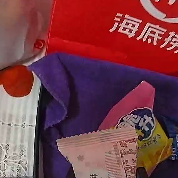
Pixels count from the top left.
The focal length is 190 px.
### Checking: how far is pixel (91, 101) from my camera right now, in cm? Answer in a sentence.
Along the camera's viewing axis, pixel (91, 101) is 23.4 cm out.

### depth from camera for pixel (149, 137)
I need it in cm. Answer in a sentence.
Along the camera's viewing axis, pixel (149, 137) is 14.9 cm out.

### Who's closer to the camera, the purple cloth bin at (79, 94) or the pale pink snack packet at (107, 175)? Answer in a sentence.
Between the purple cloth bin at (79, 94) and the pale pink snack packet at (107, 175), the one closer to the camera is the pale pink snack packet.

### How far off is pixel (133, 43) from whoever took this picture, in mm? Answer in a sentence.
Pixel (133, 43) has a depth from the camera of 223 mm.

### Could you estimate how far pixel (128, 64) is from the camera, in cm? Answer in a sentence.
Pixel (128, 64) is at a depth of 25.0 cm.

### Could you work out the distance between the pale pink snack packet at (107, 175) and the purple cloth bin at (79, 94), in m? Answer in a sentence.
The pale pink snack packet at (107, 175) and the purple cloth bin at (79, 94) are 0.143 m apart.

